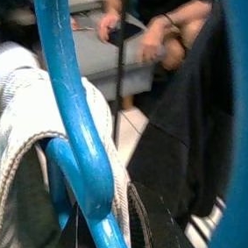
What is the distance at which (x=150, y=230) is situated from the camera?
0.255ft

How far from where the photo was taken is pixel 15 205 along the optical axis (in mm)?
104

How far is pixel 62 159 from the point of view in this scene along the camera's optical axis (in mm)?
81

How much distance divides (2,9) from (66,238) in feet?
0.629

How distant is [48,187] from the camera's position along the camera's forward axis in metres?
0.109

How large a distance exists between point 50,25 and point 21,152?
0.123ft

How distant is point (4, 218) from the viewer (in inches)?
4.08

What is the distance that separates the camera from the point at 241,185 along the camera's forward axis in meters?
0.062

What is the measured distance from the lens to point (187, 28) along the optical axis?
1.079 m

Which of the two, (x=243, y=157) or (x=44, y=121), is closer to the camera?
(x=243, y=157)

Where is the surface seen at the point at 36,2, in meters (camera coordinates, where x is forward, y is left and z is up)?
(0.074, 0.018, 0.025)

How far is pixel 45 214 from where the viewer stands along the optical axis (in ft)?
0.358

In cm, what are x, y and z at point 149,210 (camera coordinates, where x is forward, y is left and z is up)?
(8.3, -0.6, -2.0)

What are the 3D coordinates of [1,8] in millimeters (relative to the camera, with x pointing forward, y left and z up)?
(224, 79, 74)

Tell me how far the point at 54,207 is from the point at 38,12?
60mm

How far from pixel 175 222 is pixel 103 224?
0.062 feet

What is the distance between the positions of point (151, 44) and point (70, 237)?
98.6 cm

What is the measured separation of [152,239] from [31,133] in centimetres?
4.3

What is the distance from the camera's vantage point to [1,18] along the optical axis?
0.740ft
